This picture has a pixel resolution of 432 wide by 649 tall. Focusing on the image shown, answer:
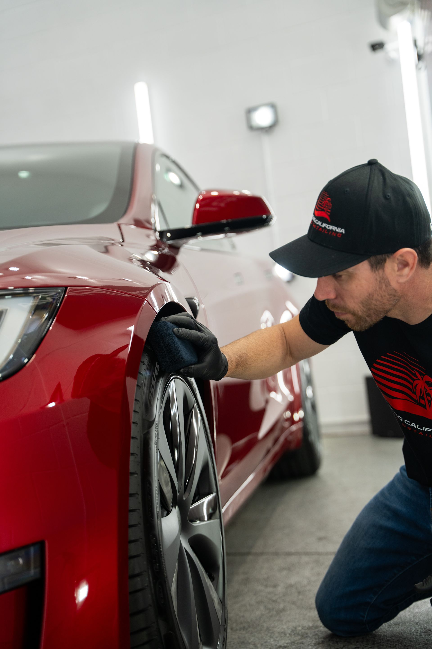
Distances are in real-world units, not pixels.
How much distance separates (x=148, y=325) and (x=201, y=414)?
32 centimetres

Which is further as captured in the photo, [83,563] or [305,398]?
[305,398]

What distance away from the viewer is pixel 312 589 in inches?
69.7

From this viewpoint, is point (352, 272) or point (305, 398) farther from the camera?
point (305, 398)

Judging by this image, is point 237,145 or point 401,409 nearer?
point 401,409

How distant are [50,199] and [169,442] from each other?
3.11ft

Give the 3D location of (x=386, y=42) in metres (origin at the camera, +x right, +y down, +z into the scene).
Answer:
(1.19, -1.96, 4.18)

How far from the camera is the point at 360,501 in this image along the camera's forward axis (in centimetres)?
258

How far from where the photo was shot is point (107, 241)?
1.20m

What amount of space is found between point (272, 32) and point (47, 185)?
11.0 feet

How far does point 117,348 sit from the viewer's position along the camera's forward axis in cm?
85

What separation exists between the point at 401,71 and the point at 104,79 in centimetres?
232

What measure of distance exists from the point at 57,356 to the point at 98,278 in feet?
0.54

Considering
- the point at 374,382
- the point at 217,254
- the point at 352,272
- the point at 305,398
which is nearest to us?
the point at 352,272

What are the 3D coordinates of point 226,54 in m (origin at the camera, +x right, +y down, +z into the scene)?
(0.08, -2.04, 4.55)

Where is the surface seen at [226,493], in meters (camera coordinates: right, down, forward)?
(0.02, 0.41, 1.46)

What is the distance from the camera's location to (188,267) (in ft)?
4.75

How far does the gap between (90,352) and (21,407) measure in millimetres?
124

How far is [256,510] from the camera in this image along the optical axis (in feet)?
8.59

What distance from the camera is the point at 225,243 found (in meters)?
2.29

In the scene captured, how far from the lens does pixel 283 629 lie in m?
1.52

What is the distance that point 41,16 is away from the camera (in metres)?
5.02

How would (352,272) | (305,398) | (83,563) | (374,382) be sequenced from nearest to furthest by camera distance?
(83,563) → (352,272) → (305,398) → (374,382)
